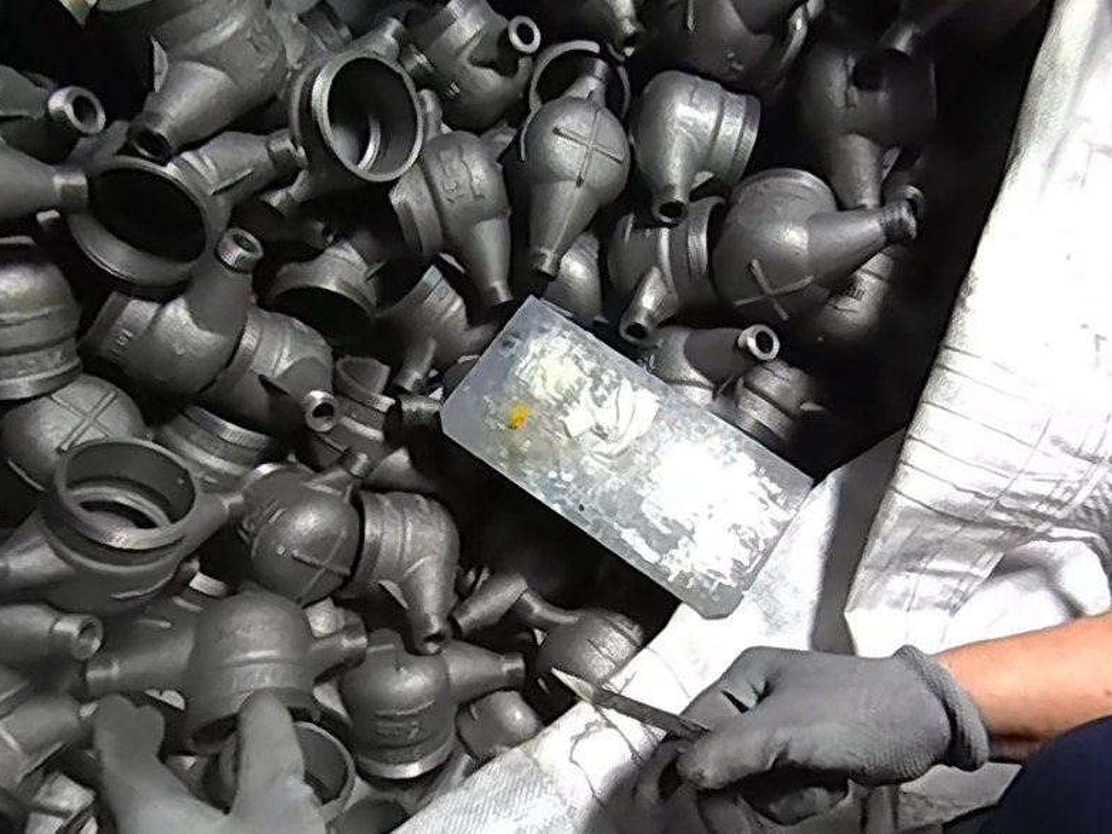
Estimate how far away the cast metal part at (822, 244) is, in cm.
55.8
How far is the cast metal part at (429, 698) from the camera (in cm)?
59.3
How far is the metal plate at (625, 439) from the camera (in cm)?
56.9
